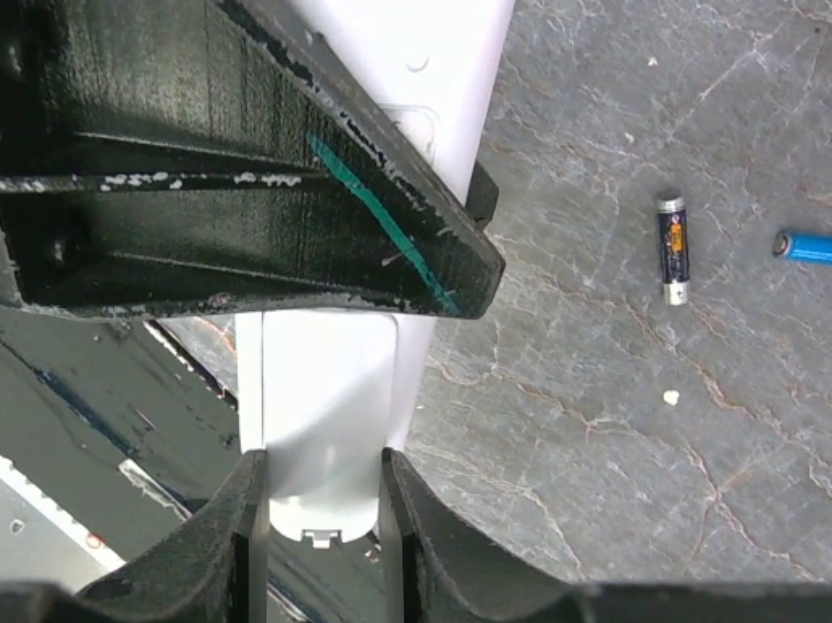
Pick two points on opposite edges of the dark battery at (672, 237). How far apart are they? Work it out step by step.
True size ≈ 4.2 cm
Opposite edges: (670, 197), (677, 303)
Size in the image = sqrt((677 - 670)^2 + (303 - 197)^2) = 106 px
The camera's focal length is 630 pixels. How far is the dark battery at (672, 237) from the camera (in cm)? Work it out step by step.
Distance = focal length * true size / size in the image = 630 * 4.2 / 106 = 25.0 cm
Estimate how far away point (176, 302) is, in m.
0.107
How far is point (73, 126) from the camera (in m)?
0.095
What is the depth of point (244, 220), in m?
0.104
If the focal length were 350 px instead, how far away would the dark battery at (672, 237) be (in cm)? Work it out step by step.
Distance = focal length * true size / size in the image = 350 * 4.2 / 106 = 13.9 cm
